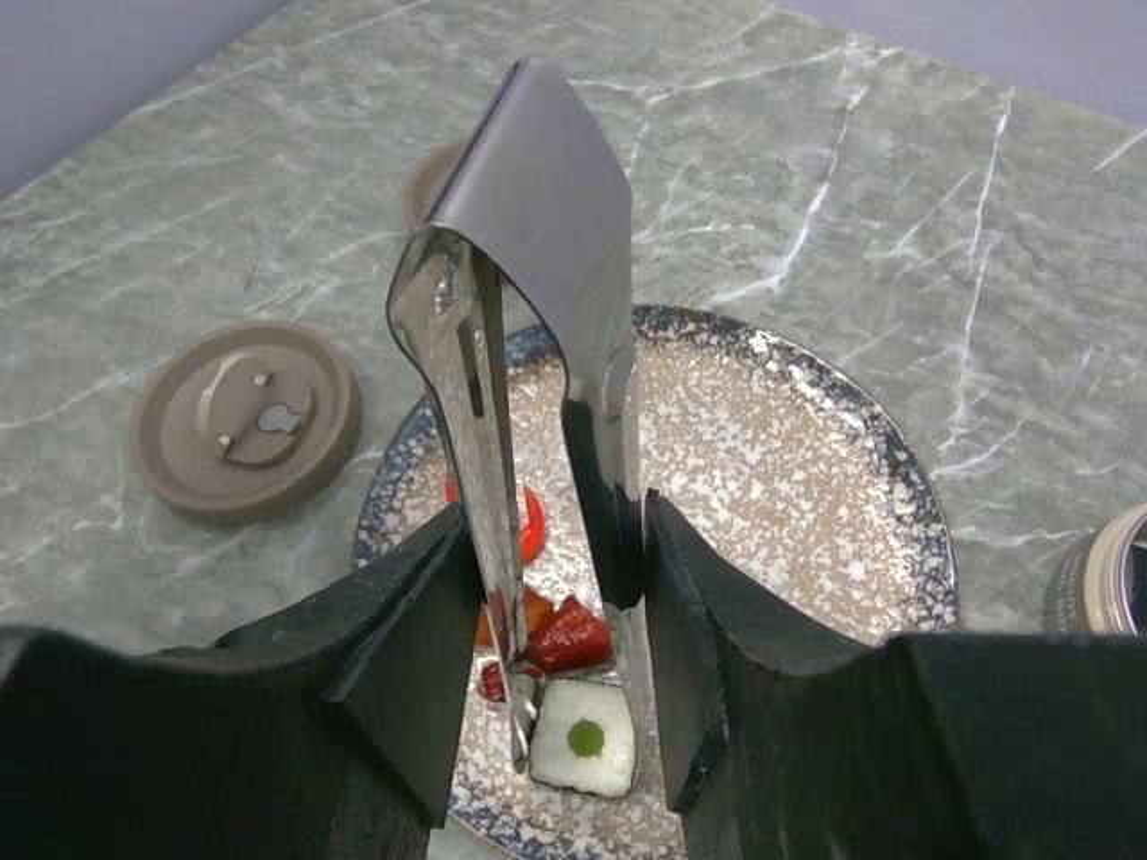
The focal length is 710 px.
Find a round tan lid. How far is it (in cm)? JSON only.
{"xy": [248, 421], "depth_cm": 36.3}
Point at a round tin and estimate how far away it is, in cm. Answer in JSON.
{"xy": [1094, 586], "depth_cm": 28.5}
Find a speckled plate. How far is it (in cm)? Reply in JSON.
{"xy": [778, 457], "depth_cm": 35.6}
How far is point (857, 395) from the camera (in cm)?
35.8
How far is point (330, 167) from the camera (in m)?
0.481
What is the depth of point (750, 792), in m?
0.060
